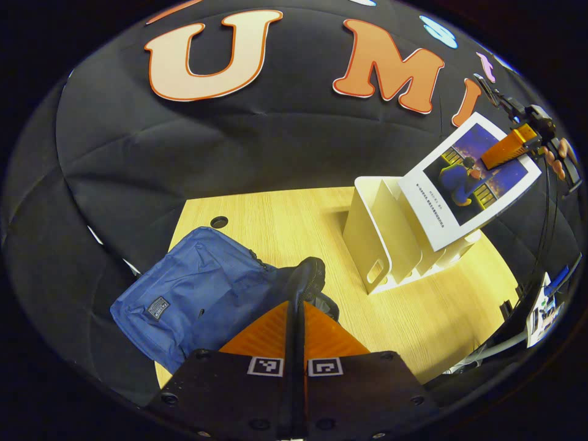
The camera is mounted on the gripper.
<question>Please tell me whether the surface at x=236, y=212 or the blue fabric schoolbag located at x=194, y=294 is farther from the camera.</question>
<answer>The surface at x=236, y=212.</answer>
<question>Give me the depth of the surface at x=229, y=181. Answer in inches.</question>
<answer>24.1 in.</answer>
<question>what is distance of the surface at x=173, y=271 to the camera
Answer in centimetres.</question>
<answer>31.3 cm.</answer>
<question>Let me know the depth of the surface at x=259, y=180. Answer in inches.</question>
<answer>24.9 in.</answer>
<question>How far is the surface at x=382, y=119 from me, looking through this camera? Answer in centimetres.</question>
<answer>47.0 cm.</answer>
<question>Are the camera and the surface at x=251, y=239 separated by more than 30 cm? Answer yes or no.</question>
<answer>Yes.</answer>
